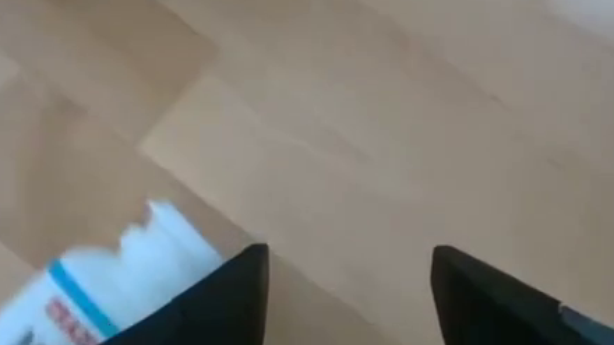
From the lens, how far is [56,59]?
0.157 metres

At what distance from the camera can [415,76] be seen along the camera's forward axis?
0.167 m

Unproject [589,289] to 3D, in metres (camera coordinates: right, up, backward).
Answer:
(0.096, -0.040, -0.150)

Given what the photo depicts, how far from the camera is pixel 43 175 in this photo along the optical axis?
145 mm

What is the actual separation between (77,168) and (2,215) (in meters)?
0.026

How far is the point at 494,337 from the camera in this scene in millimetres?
78

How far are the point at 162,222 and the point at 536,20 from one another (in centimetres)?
15.9

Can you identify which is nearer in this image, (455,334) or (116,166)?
(455,334)

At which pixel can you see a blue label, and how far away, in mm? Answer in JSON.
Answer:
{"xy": [103, 294], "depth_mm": 136}

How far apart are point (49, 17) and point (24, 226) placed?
2.91 inches

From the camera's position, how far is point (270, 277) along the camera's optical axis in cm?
14.2

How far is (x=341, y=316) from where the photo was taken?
0.141 m

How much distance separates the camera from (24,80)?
153mm

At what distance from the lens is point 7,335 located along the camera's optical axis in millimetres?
130

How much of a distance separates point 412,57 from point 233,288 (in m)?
0.119

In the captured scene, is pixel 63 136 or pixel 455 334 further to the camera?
pixel 63 136

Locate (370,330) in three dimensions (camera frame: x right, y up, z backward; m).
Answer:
(0.020, -0.050, -0.140)
